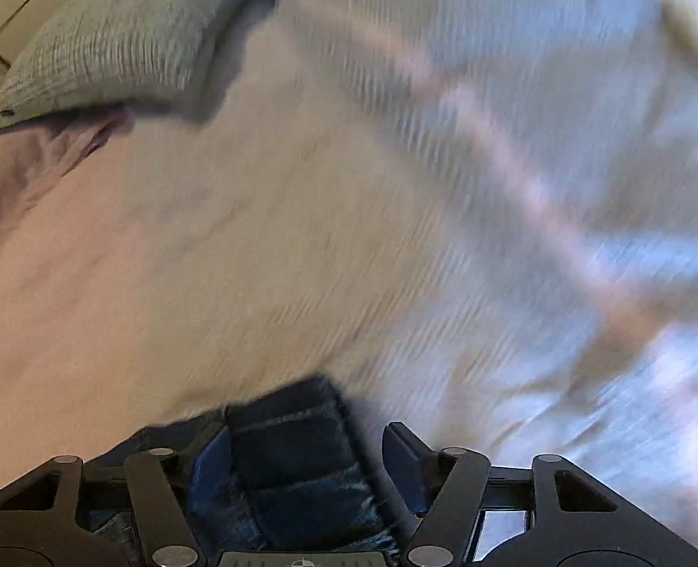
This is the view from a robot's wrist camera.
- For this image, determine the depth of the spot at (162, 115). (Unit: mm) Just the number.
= 370
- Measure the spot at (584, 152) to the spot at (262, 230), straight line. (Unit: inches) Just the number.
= 7.4
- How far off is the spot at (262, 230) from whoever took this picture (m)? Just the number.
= 0.252
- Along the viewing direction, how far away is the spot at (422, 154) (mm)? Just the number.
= 229
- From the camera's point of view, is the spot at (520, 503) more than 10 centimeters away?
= no
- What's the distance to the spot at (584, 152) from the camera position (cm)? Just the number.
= 19.6
